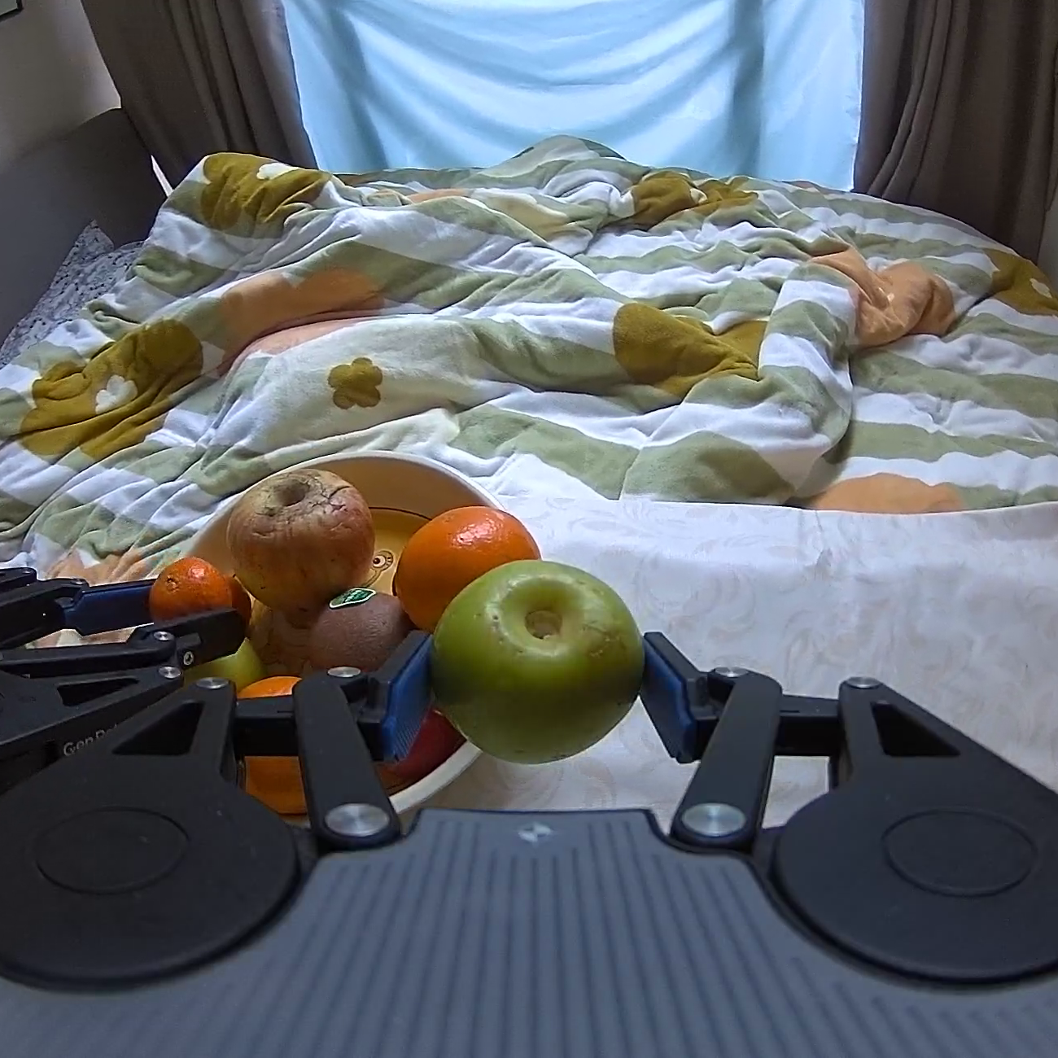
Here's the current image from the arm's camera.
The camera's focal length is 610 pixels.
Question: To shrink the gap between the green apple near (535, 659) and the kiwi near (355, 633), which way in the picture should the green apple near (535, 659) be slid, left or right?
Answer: left

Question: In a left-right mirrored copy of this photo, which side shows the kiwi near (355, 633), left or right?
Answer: right

